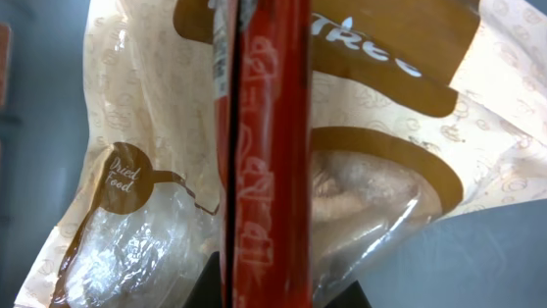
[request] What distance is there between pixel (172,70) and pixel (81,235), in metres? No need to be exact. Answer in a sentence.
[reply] It comes to 0.06 m.
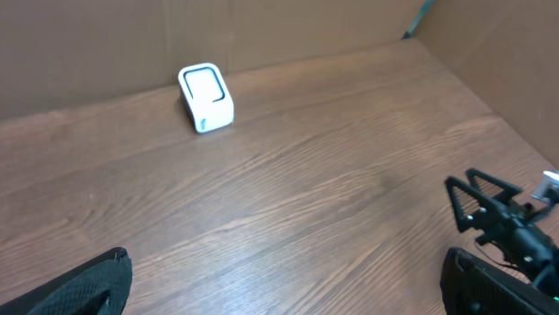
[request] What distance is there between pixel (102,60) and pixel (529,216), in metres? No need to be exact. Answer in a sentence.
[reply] It comes to 0.78 m.
